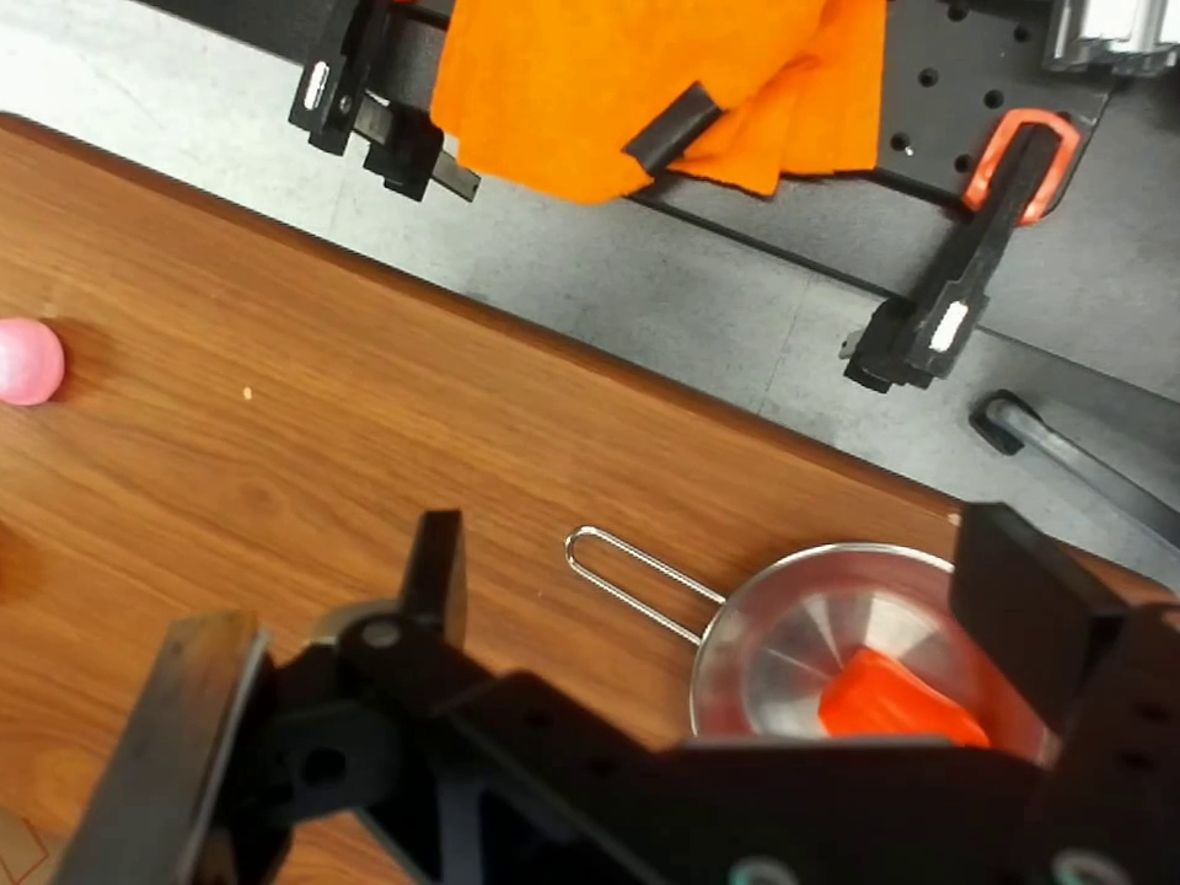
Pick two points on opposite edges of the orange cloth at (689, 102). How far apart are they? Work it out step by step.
Actual span ~ 18.0 cm
Endpoints: (432, 102), (880, 102)
Span in pixels = 880 - 432 = 448 px
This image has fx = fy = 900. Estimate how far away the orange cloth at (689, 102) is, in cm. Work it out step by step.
Distance = focal length * actual span / span in pixels = 900 * 18.0 / 448 = 36.2 cm
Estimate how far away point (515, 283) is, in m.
1.21
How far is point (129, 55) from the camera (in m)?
1.28
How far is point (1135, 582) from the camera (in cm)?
36.5
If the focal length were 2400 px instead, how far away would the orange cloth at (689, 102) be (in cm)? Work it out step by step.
Distance = focal length * actual span / span in pixels = 2400 * 18.0 / 448 = 96.4 cm
